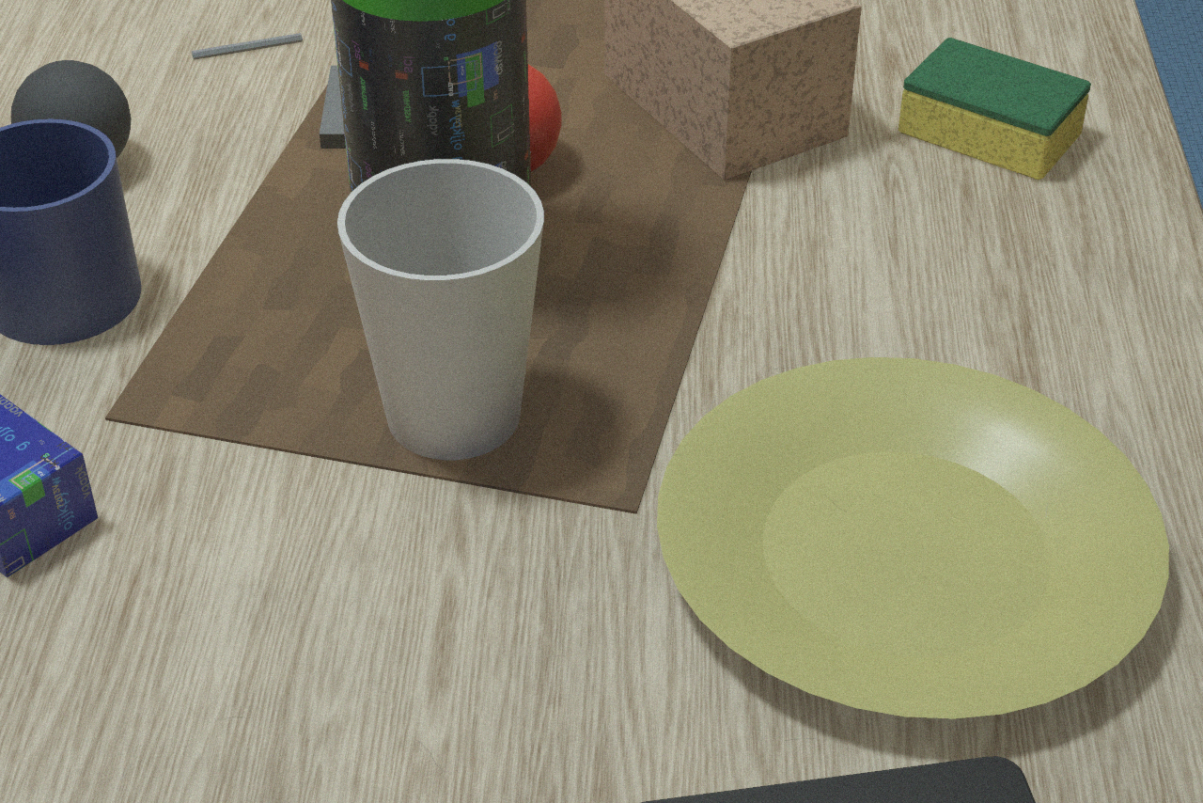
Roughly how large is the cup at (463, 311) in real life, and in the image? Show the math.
Real size ≈ 12.9 cm
Edge pixels: (425, 160), (498, 445)
Apparent size = √((498 - 425)² + (445 - 160)²) = 294 px
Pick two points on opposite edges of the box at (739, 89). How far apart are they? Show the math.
Real size ≈ 13.1 cm
Edge pixels: (622, 89), (852, 89)
Apparent size = 852 - 622 = 230 px
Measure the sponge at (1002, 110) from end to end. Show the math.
Real size ≈ 9.8 cm
Edge pixels: (904, 80), (1079, 135)
Apparent size = √((1079 - 904)² + (135 - 80)²) = 183 px
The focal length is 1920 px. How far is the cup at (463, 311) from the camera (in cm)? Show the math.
Depth = focal length · real size / apparent size = 1920 · 12.9 / 294 = 84.2 cm
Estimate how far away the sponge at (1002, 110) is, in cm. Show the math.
Depth = focal length · real size / apparent size = 1920 · 9.8 / 183 = 102.8 cm
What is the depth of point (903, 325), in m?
0.921
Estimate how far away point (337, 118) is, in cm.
103.6
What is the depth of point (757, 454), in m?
0.836
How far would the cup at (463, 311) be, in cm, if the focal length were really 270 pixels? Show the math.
Depth = focal length · real size / apparent size = 270 · 12.9 / 294 = 11.8 cm
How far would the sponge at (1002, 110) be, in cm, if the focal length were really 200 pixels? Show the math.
Depth = focal length · real size / apparent size = 200 · 9.8 / 183 = 10.7 cm
